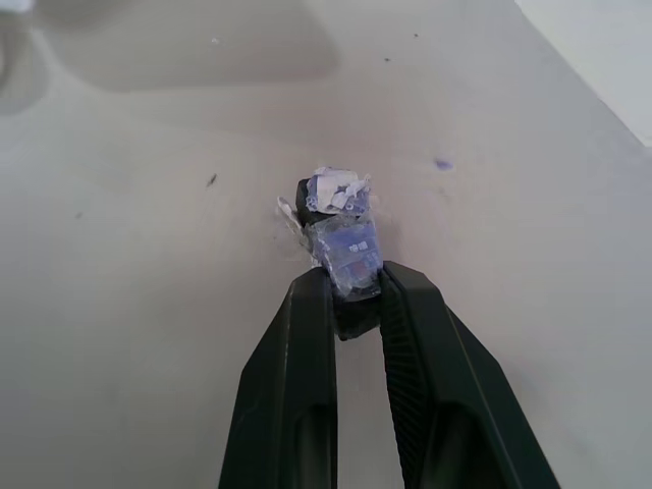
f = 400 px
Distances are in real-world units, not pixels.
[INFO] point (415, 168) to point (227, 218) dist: 0.070 metres
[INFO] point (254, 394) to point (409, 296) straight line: 0.034 metres
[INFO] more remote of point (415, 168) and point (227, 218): point (415, 168)
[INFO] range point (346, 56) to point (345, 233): 0.102 metres
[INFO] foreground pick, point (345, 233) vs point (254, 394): point (254, 394)
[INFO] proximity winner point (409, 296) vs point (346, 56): point (409, 296)
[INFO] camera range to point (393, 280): 0.086 metres
